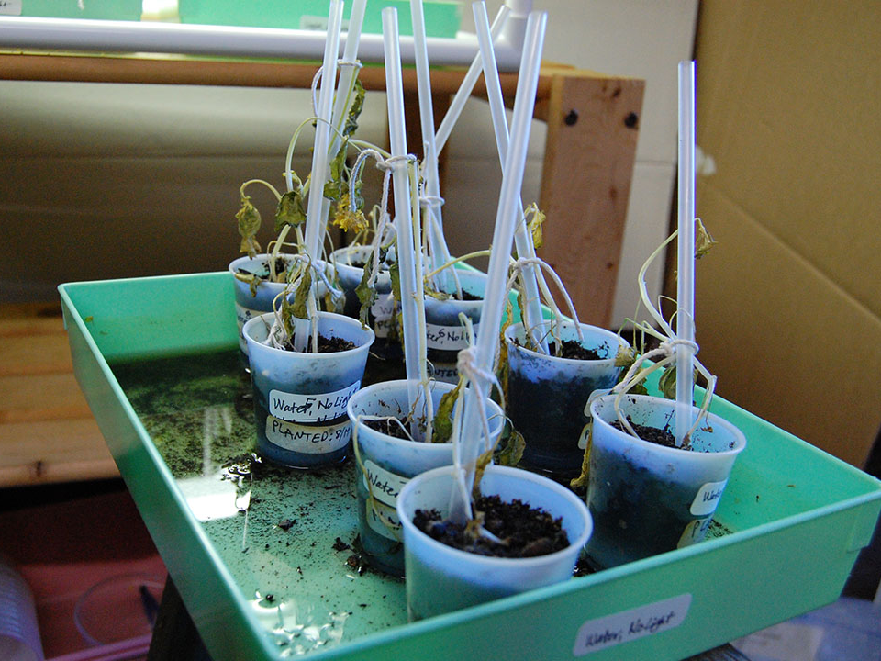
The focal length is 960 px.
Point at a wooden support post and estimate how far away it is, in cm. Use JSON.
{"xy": [590, 184], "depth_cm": 74.5}
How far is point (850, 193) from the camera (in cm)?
78.8
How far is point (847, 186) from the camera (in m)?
0.79
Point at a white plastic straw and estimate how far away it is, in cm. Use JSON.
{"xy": [498, 263], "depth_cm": 34.0}
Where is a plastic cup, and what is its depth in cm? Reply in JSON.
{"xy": [394, 467], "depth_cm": 38.7}
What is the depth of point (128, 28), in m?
0.67
